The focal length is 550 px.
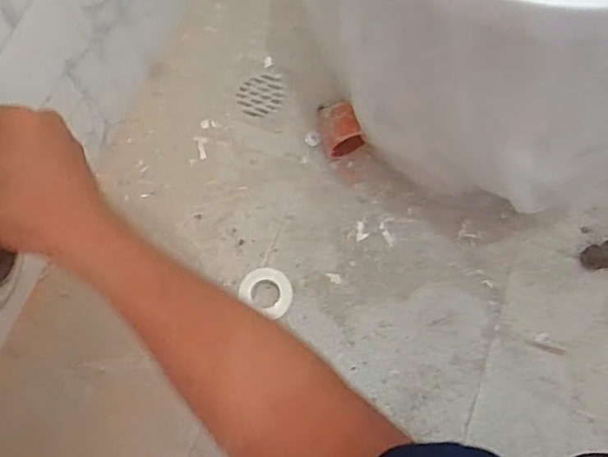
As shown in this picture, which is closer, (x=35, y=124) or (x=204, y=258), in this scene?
(x=35, y=124)

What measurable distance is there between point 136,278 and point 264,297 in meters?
0.358

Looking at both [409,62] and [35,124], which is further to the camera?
[409,62]

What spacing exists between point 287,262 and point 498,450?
34.5cm

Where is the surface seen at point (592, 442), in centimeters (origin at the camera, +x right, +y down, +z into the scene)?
(34.7, 25.7, 66.0)

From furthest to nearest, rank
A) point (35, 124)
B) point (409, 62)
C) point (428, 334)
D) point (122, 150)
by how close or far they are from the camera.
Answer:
point (122, 150) > point (428, 334) > point (409, 62) > point (35, 124)

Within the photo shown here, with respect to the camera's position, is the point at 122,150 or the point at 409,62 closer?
the point at 409,62

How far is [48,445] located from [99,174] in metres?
0.352

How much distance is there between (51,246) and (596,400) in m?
0.649

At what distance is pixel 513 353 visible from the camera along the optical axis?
692mm

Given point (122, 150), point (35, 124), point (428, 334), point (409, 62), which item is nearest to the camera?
point (35, 124)

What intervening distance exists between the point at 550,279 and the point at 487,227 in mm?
104

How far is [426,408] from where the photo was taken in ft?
2.215

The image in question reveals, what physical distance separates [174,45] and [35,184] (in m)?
0.544

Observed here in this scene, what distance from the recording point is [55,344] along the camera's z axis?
2.279 ft

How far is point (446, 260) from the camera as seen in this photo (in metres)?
0.714

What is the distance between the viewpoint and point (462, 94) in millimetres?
465

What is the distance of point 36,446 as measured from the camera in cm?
66.7

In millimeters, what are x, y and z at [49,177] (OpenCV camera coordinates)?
(-157, -31, 340)

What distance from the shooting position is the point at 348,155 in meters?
0.767

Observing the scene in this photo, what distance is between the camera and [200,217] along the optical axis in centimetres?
75.4

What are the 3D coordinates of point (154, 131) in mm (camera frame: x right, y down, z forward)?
(-214, -140, 790)

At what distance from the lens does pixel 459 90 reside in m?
0.462
